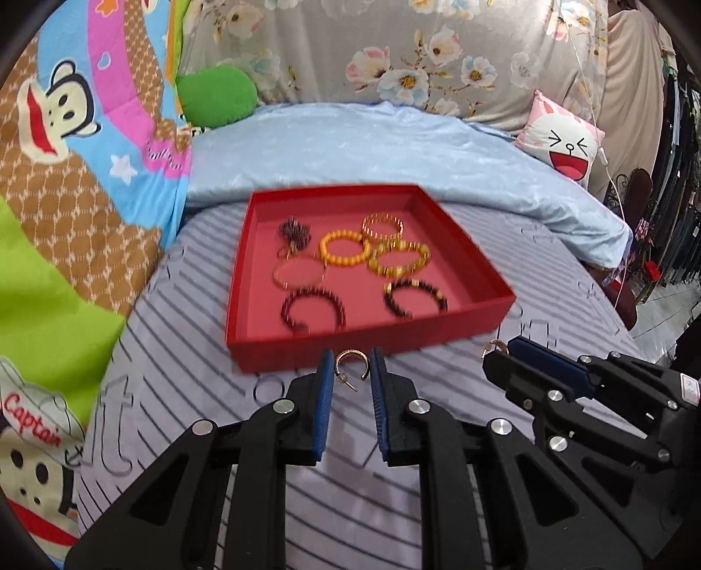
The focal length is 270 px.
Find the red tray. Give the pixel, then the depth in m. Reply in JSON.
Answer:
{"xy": [364, 338], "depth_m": 0.190}

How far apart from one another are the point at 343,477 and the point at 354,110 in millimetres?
1067

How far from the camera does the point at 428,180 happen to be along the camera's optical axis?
0.423 meters

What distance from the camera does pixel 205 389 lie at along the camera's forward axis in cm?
18.5

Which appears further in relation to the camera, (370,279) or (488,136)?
(488,136)

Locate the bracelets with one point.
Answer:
(346, 250)

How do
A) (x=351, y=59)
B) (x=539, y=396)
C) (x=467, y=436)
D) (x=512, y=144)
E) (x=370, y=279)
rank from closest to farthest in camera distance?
(x=467, y=436) → (x=539, y=396) → (x=370, y=279) → (x=351, y=59) → (x=512, y=144)

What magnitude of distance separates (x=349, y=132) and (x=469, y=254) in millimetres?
542

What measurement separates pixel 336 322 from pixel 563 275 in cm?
34.5

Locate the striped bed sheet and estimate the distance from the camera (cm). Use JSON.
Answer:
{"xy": [175, 386], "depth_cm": 18.1}

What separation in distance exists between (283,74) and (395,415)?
117.5cm

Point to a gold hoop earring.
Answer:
[351, 366]

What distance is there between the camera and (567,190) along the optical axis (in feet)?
1.925

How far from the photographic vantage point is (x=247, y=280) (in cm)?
25.9

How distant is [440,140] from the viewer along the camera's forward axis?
68.2cm

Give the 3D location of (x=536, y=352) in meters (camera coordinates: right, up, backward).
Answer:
(0.100, -0.036, -0.116)

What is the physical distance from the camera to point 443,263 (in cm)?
31.2

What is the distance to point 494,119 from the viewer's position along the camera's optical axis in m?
0.929

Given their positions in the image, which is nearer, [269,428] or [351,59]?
[269,428]

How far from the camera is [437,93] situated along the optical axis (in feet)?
2.964

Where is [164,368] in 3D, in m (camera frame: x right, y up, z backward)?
(-0.166, -0.074, -0.190)
